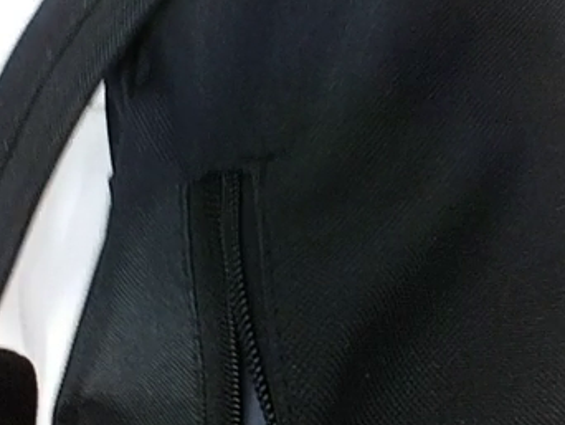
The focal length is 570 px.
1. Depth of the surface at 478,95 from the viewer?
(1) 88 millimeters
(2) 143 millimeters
2
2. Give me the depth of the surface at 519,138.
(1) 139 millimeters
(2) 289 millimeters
1
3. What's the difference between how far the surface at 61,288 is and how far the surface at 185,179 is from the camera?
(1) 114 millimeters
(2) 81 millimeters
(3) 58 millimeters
1
